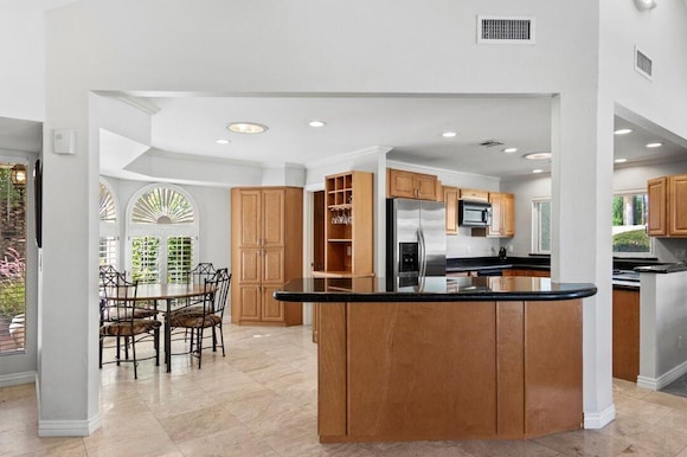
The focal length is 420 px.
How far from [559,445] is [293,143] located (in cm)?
402

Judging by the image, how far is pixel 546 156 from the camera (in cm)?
557

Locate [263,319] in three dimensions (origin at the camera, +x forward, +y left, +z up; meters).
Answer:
(6.47, 1.22, -1.39)

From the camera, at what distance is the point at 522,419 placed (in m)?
2.61

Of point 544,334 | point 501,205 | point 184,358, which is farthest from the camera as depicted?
point 501,205

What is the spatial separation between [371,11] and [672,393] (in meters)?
3.86

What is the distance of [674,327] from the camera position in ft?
12.5

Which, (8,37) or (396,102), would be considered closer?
(8,37)

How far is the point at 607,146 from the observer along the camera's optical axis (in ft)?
9.48

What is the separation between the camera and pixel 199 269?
21.6ft

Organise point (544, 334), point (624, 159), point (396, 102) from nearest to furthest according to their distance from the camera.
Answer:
point (544, 334) < point (396, 102) < point (624, 159)

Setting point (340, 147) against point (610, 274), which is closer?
point (610, 274)

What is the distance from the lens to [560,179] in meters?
2.87

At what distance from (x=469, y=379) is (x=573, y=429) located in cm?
84

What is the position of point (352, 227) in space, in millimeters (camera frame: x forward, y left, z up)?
(5164, -111, 5)

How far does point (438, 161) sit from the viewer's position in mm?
6062

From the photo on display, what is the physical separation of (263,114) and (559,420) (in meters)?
3.40

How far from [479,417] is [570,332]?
2.74 feet

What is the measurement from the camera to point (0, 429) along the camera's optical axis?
2890mm

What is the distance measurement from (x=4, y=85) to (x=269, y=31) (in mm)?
1697

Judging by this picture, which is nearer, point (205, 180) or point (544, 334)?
point (544, 334)

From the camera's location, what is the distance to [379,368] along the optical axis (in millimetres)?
2601

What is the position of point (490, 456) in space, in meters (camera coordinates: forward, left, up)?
(2.42, -0.87, -1.34)
